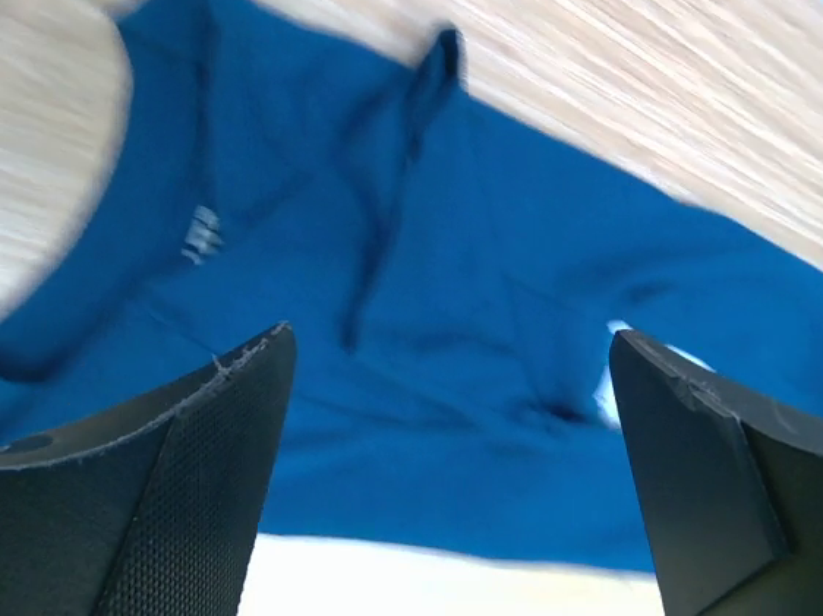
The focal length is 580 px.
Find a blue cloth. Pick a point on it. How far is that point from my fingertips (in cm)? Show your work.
Where the fingertips would meet: at (457, 338), depth ≈ 14.9 cm
Blue cloth: at (450, 256), depth ≈ 27.7 cm
Forward = object depth - fingertip depth = 27.7 - 14.9 = 12.8 cm
Right of the fingertips ≈ -0.6 cm
Down from the fingertips ≈ -2.4 cm
Distance = √(forward² + right² + down²) = √(12.8² + (-0.6)² + (-2.4)²) = 13.0 cm
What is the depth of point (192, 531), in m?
0.09
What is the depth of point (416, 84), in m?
0.27
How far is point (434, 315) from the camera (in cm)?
27.5
